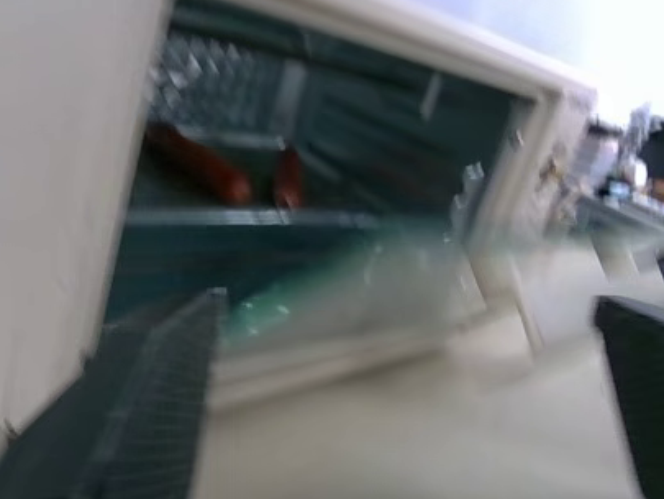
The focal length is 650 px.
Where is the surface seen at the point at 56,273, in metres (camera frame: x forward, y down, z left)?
(0.216, 0.008, 0.090)

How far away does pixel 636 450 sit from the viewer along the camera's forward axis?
8.7cm

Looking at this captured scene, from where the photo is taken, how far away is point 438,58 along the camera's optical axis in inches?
10.99

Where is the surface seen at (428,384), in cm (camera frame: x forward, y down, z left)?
(40.3, 8.5, -6.1)

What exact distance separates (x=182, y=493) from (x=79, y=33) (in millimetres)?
159

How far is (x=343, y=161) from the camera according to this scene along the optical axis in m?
0.50

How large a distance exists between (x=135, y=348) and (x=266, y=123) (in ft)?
1.49

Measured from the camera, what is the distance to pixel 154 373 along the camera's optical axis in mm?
74

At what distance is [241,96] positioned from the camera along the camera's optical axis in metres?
0.50

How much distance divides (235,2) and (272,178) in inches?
10.16

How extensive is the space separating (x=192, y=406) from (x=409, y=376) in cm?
33.2

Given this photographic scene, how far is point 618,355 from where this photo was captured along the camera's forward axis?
0.10m

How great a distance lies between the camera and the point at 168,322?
3.28 inches

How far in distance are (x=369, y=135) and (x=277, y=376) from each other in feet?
0.73

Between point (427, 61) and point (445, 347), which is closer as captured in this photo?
point (427, 61)

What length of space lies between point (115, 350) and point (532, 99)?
34.1cm

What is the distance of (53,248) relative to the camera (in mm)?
217

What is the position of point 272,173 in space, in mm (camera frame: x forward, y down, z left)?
(469, -54, 42)

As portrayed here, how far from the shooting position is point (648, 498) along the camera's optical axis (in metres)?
0.08
